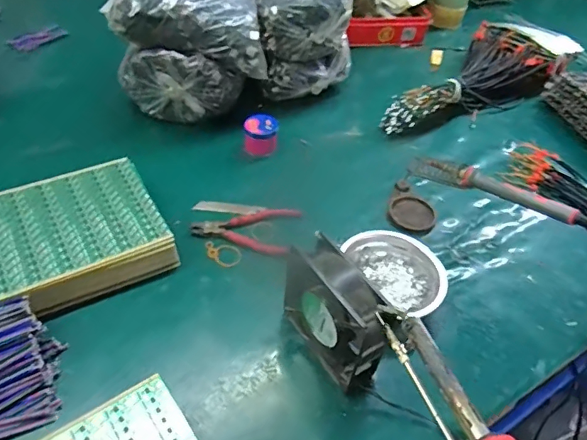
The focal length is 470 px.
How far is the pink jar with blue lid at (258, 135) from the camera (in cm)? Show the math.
Edge pixels: (260, 113), (260, 157)
True size ≈ 6.9 cm
Size in the image = 157 - 113 = 44 px
Depth = focal length * true size / size in the image = 470 * 6.9 / 44 = 73.7 cm
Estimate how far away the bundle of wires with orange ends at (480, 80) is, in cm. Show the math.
Edge pixels: (392, 137), (517, 30)
True size ≈ 30.2 cm
Size in the image = sqrt((517 - 392)^2 + (137 - 30)^2) = 165 px
Depth = focal length * true size / size in the image = 470 * 30.2 / 165 = 86.0 cm
